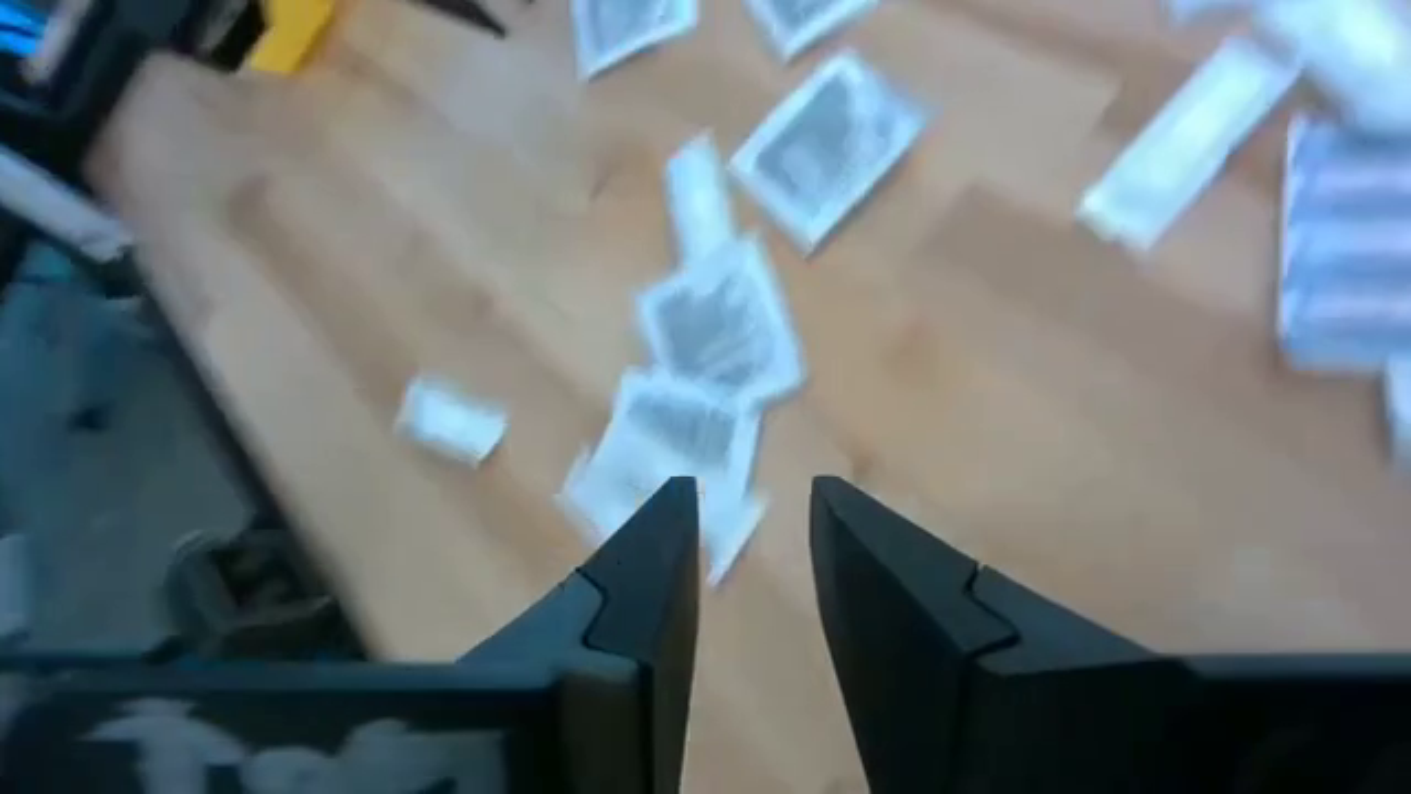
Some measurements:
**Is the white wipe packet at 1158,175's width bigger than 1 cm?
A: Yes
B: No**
A: Yes

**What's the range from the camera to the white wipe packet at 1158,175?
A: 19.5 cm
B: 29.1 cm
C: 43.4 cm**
A: 19.5 cm

